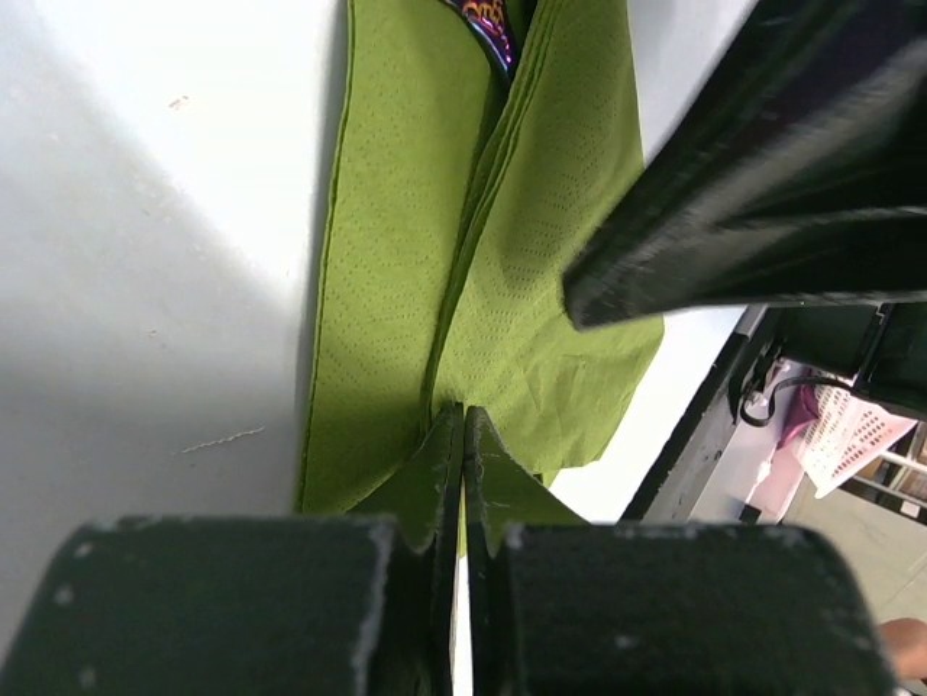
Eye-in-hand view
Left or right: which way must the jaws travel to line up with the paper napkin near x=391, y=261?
Left, as far as I can tell.
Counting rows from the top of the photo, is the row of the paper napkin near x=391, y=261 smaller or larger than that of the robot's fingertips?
The row number is smaller for the paper napkin near x=391, y=261.
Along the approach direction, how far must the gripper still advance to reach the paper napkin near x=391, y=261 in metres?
About 0.006 m, forward only.
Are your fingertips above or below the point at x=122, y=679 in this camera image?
In the camera image, the fingertips are above the point at x=122, y=679.
